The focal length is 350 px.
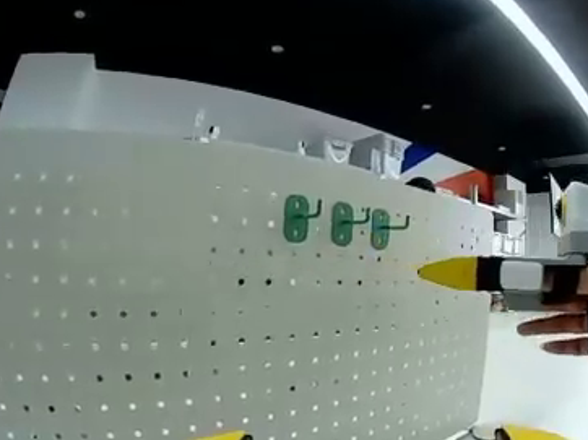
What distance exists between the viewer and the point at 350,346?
33.7 cm

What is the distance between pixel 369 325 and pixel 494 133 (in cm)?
406.3

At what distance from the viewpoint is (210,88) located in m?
2.828

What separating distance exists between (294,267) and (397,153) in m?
3.168

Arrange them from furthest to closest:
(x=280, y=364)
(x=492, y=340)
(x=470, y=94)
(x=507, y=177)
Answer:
(x=507, y=177)
(x=470, y=94)
(x=492, y=340)
(x=280, y=364)

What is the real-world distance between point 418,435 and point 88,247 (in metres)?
0.448

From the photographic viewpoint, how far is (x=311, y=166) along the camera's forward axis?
1.091 feet

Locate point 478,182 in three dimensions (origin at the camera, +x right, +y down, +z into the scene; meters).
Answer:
(2.571, -0.606, 4.373)

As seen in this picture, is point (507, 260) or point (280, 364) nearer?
point (507, 260)

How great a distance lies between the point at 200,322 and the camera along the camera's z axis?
0.892 feet

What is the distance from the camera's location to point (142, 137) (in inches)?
10.29

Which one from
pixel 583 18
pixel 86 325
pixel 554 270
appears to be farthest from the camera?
pixel 583 18

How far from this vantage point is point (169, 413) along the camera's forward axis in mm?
248

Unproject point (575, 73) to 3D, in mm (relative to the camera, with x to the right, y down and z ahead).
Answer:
(2108, -1314, 1880)

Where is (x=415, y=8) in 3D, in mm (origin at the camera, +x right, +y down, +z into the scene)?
(748, -1556, 2026)

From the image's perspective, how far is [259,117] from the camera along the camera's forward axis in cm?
300.6

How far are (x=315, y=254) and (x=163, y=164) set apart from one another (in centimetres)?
16.4

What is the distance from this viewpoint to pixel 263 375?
29.1 cm

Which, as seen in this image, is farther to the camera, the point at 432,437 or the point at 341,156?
the point at 341,156

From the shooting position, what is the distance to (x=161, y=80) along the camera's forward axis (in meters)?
2.641

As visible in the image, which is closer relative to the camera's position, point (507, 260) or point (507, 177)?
point (507, 260)

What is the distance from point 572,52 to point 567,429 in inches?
120.09

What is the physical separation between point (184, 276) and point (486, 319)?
1.468ft
